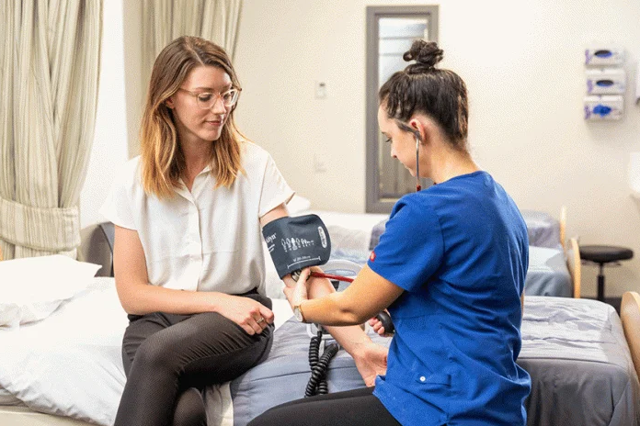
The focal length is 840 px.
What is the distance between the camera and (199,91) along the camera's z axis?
2.11m

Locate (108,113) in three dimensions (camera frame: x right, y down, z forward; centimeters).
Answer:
(-103, -49, 411)

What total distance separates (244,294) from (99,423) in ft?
1.70

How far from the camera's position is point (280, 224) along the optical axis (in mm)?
2064

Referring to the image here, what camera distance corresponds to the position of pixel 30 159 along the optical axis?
3059mm

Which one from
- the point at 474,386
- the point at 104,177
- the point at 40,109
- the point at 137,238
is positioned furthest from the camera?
the point at 104,177

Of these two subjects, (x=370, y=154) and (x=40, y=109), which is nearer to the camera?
(x=40, y=109)

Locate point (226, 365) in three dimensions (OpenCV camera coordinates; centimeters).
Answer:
(-23, 38, 206)

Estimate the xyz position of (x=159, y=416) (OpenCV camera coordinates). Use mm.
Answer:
(-349, 443, 1830)

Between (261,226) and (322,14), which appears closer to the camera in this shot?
(261,226)

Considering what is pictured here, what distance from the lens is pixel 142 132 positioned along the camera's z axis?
7.22 feet

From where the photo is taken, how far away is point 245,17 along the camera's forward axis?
563 centimetres

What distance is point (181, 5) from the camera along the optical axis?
3869 millimetres

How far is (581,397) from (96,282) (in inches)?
71.8

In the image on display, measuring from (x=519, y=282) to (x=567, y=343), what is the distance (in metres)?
0.71

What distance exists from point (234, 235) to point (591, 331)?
1.08 m

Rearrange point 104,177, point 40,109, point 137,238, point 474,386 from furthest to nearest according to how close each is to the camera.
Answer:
point 104,177
point 40,109
point 137,238
point 474,386

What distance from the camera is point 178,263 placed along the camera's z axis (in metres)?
2.21

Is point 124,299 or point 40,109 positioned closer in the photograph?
point 124,299

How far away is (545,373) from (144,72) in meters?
2.75

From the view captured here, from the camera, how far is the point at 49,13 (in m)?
3.05

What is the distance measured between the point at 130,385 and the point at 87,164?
1638mm

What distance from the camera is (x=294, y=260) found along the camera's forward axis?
2.03 metres
